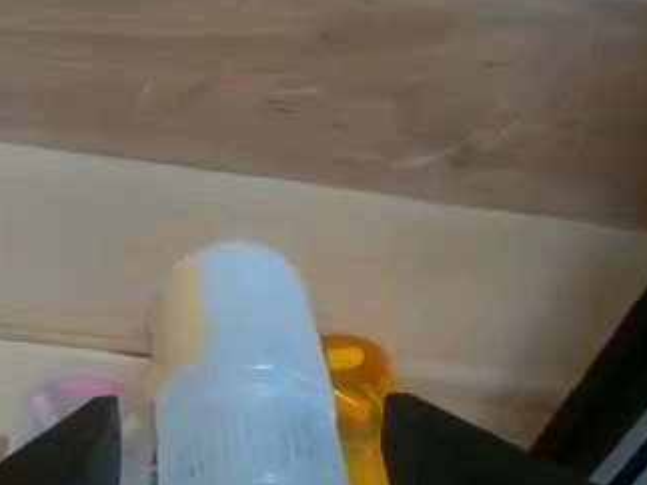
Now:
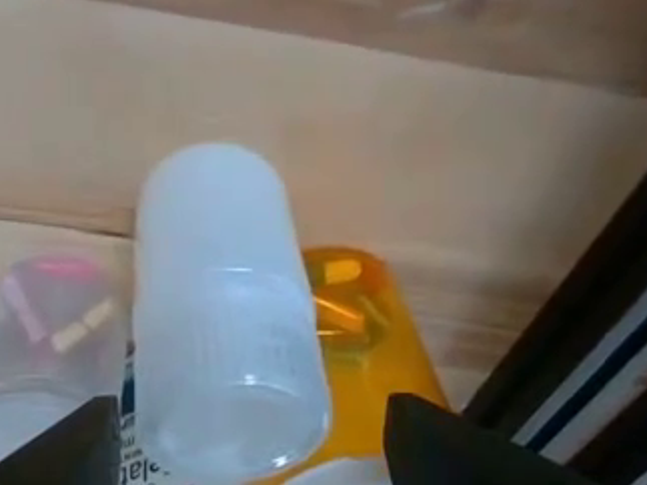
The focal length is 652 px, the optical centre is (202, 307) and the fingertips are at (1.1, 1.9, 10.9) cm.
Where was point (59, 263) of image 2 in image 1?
[84, 382]
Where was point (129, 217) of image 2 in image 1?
[148, 339]
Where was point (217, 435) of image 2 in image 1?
out of view
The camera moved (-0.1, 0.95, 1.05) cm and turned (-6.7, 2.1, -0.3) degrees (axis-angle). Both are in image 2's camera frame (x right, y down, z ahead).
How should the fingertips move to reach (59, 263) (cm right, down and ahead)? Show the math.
Same point in image 1: (84, 382)
Lens distortion: small
Corrected for the turn = (84, 382) rotated by (6.7, -2.1, 0.3) degrees = (60, 305)
Parallax in y = 305 − 263 = 42 px
Pixels from centre = 305 − 307 = -2 px
Depth = (focal length × move down − pixels from centre × move ahead) ÷ parallax = (652 × 0.95 − (-2) × 1.05) ÷ 42 = (619.4 − (-2.1)) ÷ 42 = 621.5 ÷ 42 = 14.8 cm
Right of the camera = (x − centre x) × depth ÷ focal length = (59 − 202) × 14.8 ÷ 652 = -3.2 cm
Down from the camera = (y − centre y) × depth ÷ focal length = (263 − 307) × 14.8 ÷ 652 = -1.0 cm
From the fingertips = (right, down, depth) − fingertips = (-3.2, -1.0, 14.8) − (1.1, 1.9, 10.9) = (-4.3, -2.9, 3.9) cm
If I closed now, would that point be between the fingertips? no
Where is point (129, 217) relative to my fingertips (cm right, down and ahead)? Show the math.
Same point in image 1: (148, 339)
Lens distortion: small
Corrected for the turn = (148, 339) rotated by (6.7, -2.1, 0.3) degrees = (124, 262)
Parallax in y = 262 − 217 = 45 px
Pixels from centre = 262 − 307 = -45 px
Depth = (focal length × move down − pixels from centre × move ahead) ÷ parallax = (652 × 0.95 − (-45) × 1.05) ÷ 45 = (619.4 − (-47.25)) ÷ 45 = 666.65 ÷ 45 = 14.8 cm
Right of the camera = (x − centre x) × depth ÷ focal length = (129 − 202) × 14.8 ÷ 652 = -1.7 cm
Down from the camera = (y − centre y) × depth ÷ focal length = (217 − 307) × 14.8 ÷ 652 = -2.0 cm
From the fingertips = (right, down, depth) − fingertips = (-1.7, -2.0, 14.8) − (1.1, 1.9, 10.9) = (-2.8, -3.9, 3.9) cm
If I closed now, would that point be between the fingertips? no
